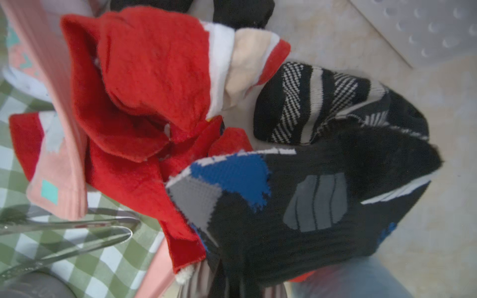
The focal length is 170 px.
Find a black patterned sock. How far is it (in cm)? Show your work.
Position in the image: (312, 101)
Edge pixels: (257, 99), (425, 119)
Apparent size = sqrt((425 - 257)^2 + (119 - 99)^2) = 169 px
Physical size: about 14.6 cm
Depth = focal length * physical size / apparent size = 170 * 14.6 / 169 = 14.7 cm
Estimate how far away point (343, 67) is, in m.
0.162
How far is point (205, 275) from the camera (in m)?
0.139
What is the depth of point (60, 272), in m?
0.198
